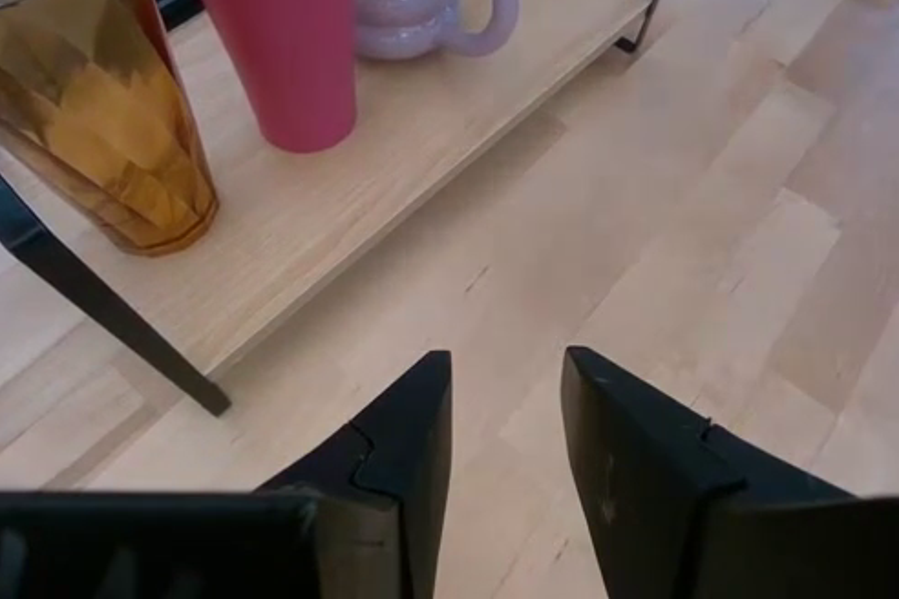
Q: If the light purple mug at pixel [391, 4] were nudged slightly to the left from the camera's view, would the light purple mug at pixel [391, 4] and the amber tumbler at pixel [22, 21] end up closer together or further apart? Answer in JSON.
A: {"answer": "closer together"}
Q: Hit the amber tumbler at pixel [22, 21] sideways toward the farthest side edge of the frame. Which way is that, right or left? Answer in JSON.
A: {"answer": "right"}
